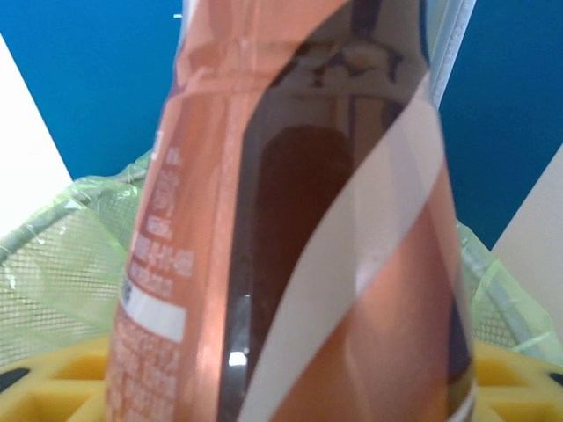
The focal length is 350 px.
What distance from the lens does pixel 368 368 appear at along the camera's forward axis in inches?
1.91

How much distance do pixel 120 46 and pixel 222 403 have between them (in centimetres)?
23.3

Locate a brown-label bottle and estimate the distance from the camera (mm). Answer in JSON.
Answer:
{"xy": [299, 221], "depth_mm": 51}

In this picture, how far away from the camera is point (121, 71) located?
0.23m

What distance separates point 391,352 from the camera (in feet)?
0.17

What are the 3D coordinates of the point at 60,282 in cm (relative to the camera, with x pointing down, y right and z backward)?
(4.2, -12.9, -20.1)

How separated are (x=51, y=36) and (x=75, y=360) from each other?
0.697 feet

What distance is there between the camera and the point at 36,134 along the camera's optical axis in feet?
0.78

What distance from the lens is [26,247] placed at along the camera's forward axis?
18.4 cm

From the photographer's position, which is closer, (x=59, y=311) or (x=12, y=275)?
(x=12, y=275)

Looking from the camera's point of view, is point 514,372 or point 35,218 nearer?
point 514,372

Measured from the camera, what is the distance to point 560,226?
0.634 ft

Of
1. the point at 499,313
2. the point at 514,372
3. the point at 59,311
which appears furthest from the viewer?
the point at 59,311

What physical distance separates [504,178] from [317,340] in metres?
0.23

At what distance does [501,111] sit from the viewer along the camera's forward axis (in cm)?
21.6

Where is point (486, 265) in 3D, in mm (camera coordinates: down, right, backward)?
(27, 104, -172)

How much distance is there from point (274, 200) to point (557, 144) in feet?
0.68

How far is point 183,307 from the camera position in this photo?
0.05 meters
